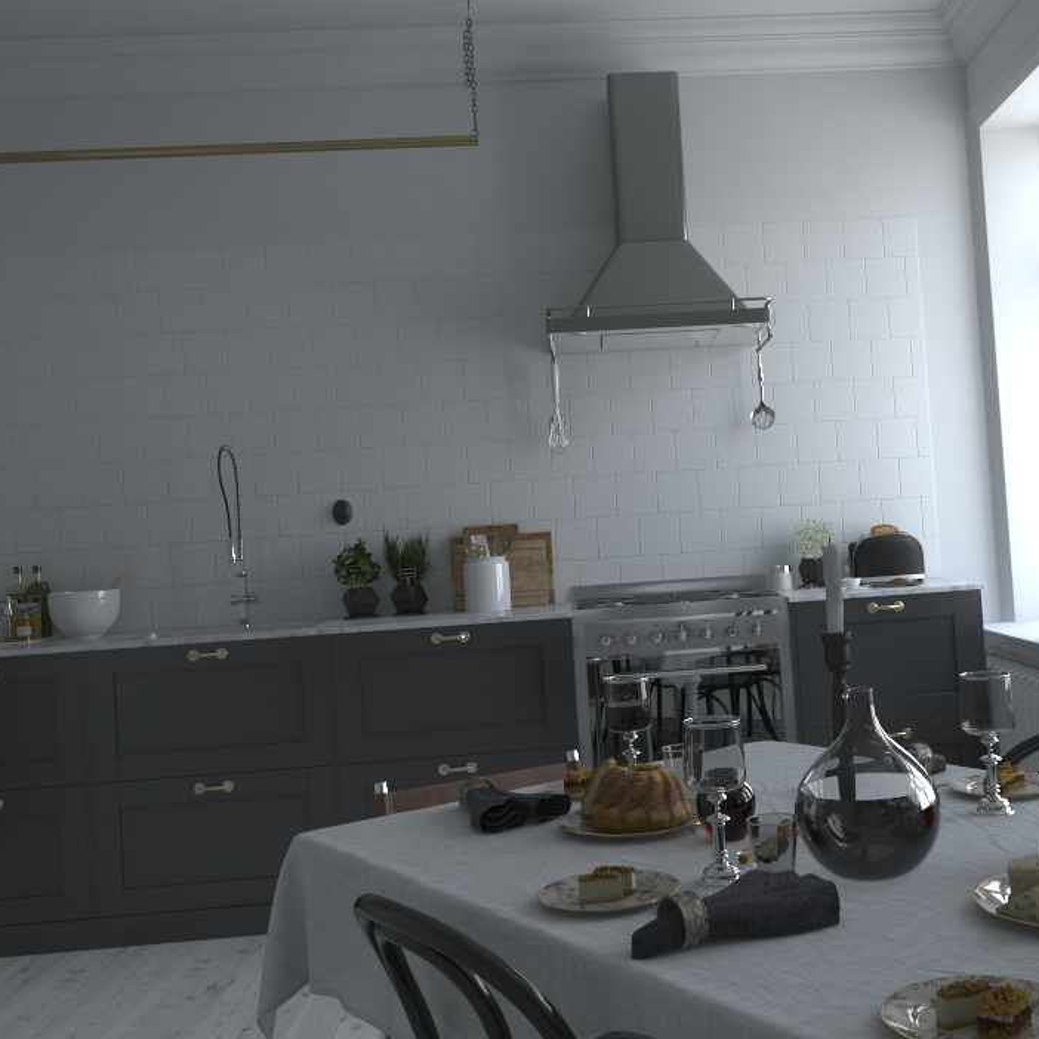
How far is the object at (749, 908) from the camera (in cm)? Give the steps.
Edge pixels: (632, 933), (839, 899)
Physical size ≈ 24.0 cm
Size in pixels = √((839 - 632)² + (933 - 899)²) = 210 px
Focal length ≈ 1310 px
Depth = focal length × physical size / size in pixels = 1310 × 24.0 / 210 = 149.7 cm
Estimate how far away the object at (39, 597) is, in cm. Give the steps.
Edge pixels: (34, 565), (40, 637)
Physical size ≈ 27.8 cm
Size in pixels = √((40 - 34)² + (637 - 565)²) = 72 px
Depth = focal length × physical size / size in pixels = 1310 × 27.8 / 72 = 505.8 cm
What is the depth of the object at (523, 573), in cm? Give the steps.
Edge pixels: (451, 568), (554, 568)
Physical size ≈ 41.2 cm
Size in pixels = 554 - 451 = 103 px
Depth = focal length × physical size / size in pixels = 1310 × 41.2 / 103 = 524.0 cm
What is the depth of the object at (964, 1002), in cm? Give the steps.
Edge pixels: (937, 989), (992, 988)
Physical size ≈ 5.1 cm
Size in pixels = √((992 - 937)² + (989 - 988)²) = 55 px
Depth = focal length × physical size / size in pixels = 1310 × 5.1 / 55 = 121.5 cm
